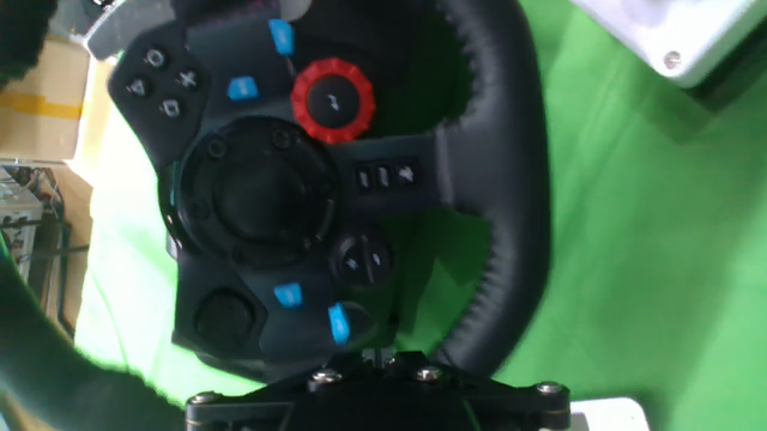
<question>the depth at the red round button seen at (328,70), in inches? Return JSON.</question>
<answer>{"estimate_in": 8.9}</answer>
